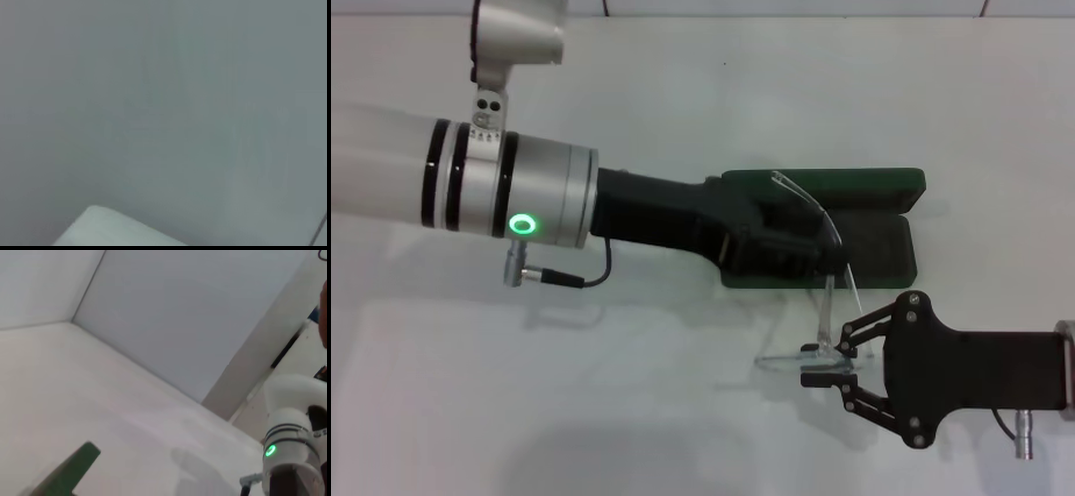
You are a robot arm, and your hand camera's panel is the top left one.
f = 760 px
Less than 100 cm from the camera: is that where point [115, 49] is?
yes
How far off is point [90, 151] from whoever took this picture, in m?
roughly 0.766 m
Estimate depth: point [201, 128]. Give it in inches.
roughly 29.6 in
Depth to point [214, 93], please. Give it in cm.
roughly 74.5 cm
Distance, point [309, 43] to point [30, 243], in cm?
roughly 34.7 cm
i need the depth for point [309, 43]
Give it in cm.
roughly 72.9 cm
